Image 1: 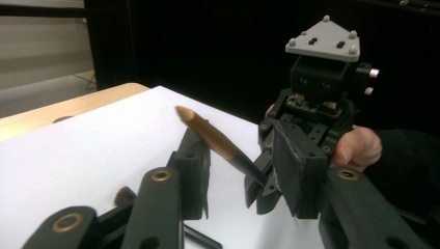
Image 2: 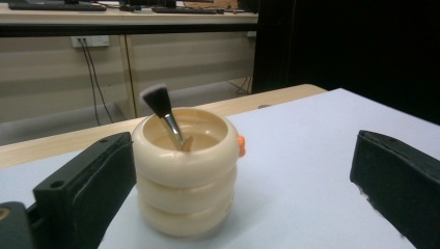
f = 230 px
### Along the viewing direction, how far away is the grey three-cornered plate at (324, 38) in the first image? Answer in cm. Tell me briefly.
Around 17.7 cm.

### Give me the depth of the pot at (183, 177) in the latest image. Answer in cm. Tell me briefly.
Approximately 17.7 cm.

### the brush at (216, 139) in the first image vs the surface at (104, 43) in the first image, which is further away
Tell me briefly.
That's the surface at (104, 43) in the first image.

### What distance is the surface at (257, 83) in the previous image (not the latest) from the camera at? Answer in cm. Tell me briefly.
Depth: 105.3 cm.

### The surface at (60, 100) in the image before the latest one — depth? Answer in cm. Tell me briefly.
That's 171.2 cm.

